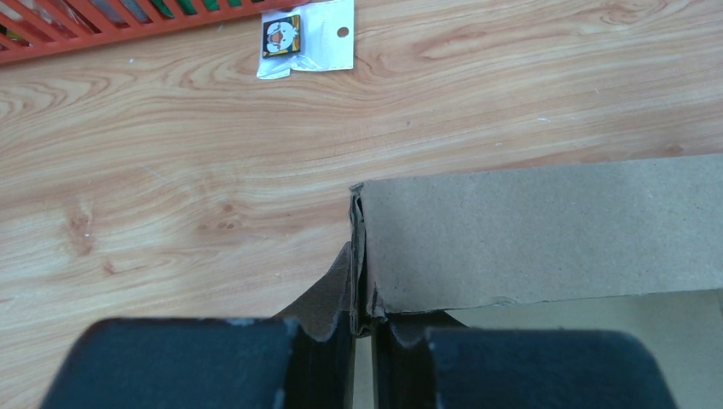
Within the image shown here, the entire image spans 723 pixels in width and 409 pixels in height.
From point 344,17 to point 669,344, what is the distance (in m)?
0.270

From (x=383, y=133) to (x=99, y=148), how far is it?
0.182 m

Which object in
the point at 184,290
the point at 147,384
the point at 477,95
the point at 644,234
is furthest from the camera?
the point at 477,95

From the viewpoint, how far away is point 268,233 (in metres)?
0.219

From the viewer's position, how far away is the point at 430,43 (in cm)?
24.4

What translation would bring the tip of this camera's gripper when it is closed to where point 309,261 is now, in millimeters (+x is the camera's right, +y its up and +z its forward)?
(-33, -14, 66)

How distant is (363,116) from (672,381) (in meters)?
0.226

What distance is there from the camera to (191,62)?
0.246 metres

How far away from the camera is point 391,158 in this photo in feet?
0.747

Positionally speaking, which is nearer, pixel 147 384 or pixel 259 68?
pixel 147 384

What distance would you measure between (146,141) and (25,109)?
8.8cm

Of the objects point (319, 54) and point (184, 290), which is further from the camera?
point (319, 54)

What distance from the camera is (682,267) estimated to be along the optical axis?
0.089 m

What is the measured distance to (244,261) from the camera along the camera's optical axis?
0.709 feet

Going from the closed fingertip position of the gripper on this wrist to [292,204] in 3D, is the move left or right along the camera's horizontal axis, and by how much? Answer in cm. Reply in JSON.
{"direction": "left", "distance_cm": 4.4}

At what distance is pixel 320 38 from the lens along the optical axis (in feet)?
0.784

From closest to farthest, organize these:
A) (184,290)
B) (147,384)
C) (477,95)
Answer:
(147,384) → (184,290) → (477,95)

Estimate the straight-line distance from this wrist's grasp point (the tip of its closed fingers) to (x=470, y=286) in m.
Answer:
0.067

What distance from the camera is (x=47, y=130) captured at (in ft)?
0.780

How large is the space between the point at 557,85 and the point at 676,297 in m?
0.142

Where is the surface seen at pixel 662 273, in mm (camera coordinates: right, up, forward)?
(71, -16, 88)

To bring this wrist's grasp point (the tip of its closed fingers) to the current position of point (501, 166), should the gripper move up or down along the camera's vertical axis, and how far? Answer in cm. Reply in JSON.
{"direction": "up", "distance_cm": 4.3}

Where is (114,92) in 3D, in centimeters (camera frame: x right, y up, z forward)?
(-16.9, 7.7, 24.3)

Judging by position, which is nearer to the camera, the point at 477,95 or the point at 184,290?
the point at 184,290

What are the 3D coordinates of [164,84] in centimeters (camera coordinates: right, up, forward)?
(-13.6, 8.2, 24.3)

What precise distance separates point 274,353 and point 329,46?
23.7 centimetres

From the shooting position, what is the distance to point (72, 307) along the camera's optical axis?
213 millimetres
